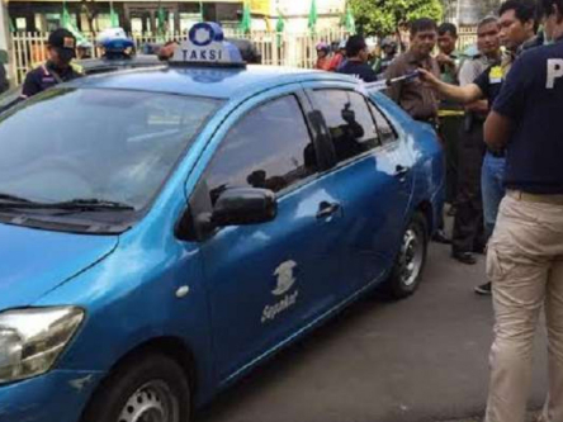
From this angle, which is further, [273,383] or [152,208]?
[273,383]

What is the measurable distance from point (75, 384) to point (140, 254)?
546 millimetres

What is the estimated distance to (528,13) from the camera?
508 cm

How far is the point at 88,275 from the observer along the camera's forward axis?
269cm

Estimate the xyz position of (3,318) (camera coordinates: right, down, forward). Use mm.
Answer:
(-868, 336, 2478)

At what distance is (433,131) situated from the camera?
18.7ft

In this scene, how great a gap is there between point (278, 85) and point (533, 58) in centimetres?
145

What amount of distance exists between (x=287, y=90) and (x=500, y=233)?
1406mm

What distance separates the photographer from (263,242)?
11.3 feet

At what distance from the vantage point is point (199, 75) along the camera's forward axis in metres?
4.05

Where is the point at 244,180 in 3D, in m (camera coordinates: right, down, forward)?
(-0.16, -0.13, 3.54)

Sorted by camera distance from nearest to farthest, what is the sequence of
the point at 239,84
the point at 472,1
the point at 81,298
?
the point at 81,298
the point at 239,84
the point at 472,1

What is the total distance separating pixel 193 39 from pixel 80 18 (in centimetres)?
2045

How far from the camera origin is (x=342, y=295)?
4.28m

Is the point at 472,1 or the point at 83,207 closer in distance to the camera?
the point at 83,207

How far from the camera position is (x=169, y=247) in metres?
2.98

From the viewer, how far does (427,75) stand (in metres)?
3.93

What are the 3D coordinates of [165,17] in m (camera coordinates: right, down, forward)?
(-3.48, -5.81, 24.08)

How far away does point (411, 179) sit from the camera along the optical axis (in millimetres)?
4988

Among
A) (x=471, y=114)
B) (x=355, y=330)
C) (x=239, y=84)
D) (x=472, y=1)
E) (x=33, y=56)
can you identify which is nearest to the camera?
(x=239, y=84)

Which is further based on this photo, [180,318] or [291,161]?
[291,161]

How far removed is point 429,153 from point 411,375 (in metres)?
1.73

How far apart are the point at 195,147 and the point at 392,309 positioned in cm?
226
